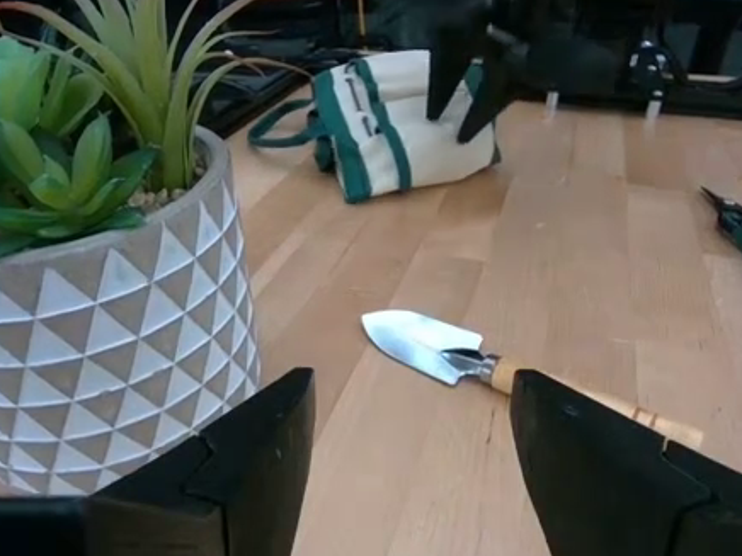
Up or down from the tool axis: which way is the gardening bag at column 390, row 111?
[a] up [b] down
a
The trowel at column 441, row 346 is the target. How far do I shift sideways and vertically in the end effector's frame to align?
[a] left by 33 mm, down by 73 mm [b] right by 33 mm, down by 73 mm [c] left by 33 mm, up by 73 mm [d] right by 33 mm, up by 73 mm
b
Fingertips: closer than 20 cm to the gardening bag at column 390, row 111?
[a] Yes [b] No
b
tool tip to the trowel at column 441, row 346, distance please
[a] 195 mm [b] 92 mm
a
